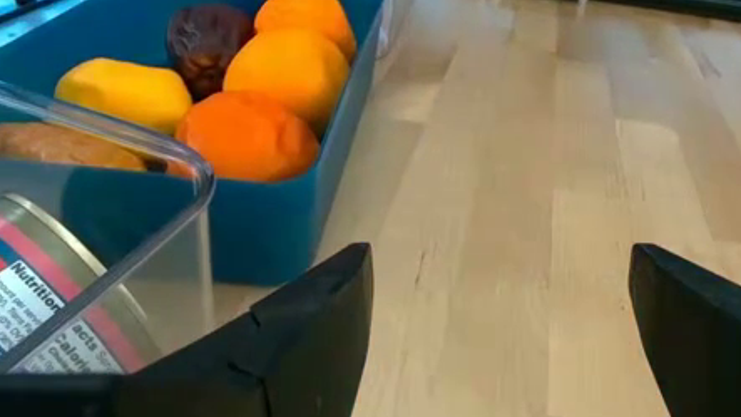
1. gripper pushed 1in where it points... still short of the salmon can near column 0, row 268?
yes
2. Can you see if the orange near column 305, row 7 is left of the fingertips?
yes
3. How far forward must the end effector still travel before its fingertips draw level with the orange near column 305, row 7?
Roughly 335mm ahead of the tips.
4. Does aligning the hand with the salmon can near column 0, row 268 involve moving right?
no
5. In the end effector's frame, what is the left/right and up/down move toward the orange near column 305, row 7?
The gripper should go 119mm to the left and 34mm up.
